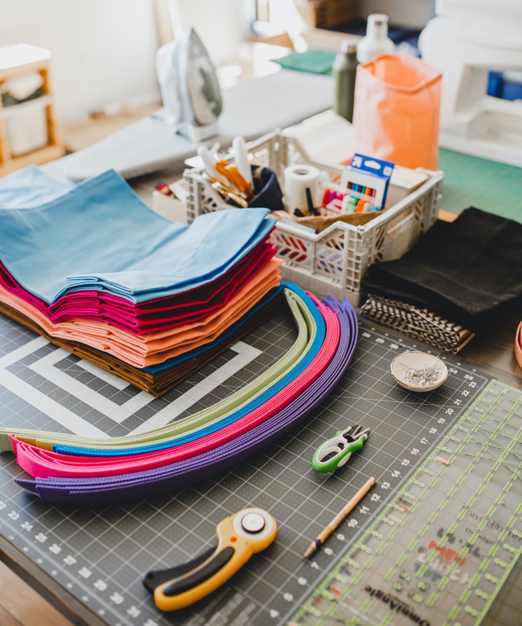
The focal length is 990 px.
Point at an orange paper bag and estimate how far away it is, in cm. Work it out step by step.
Pixel: (397, 110)
Edges: (390, 54), (406, 166)
Apparent size = sqrt((406 - 390)^2 + (166 - 54)^2) = 113 px
True size ≈ 22.9 cm
Distance = focal length * true size / apparent size = 990 * 22.9 / 113 = 200.6 cm
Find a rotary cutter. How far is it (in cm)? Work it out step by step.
Pixel: (213, 561)
Edges: (155, 603), (272, 517)
Apparent size = sqrt((272 - 155)^2 + (603 - 517)^2) = 145 px
True size ≈ 19.3 cm
Distance = focal length * true size / apparent size = 990 * 19.3 / 145 = 131.8 cm
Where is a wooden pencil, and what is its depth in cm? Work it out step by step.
Pixel: (340, 516)
Edges: (303, 557), (375, 477)
Apparent size = sqrt((375 - 303)^2 + (557 - 477)^2) = 108 px
True size ≈ 15.1 cm
Distance = focal length * true size / apparent size = 990 * 15.1 / 108 = 138.4 cm
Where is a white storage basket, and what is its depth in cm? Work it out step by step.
Pixel: (335, 242)
Edges: (188, 190), (410, 246)
Apparent size = sqrt((410 - 188)^2 + (246 - 190)^2) = 229 px
True size ≈ 42.2 cm
Distance = focal length * true size / apparent size = 990 * 42.2 / 229 = 182.4 cm
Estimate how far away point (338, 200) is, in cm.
190.4
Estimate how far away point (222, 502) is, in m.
1.408
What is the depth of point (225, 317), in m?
1.668
